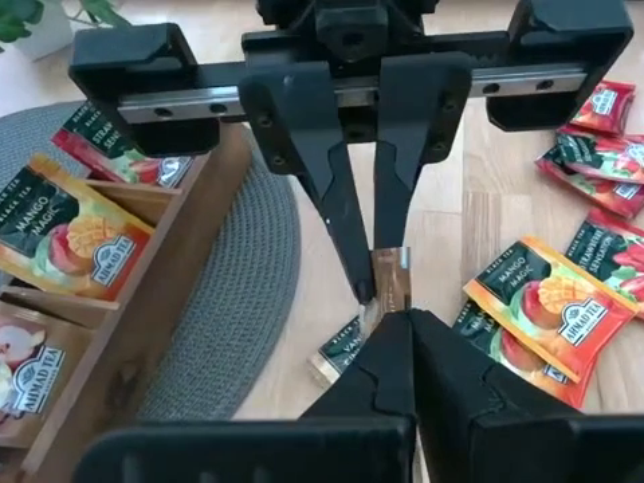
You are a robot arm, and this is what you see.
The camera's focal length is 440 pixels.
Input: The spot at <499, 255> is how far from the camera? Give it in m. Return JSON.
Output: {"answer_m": 0.264}
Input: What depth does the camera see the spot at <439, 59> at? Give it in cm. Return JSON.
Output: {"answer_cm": 12.8}
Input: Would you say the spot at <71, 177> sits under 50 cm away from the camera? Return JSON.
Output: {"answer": true}
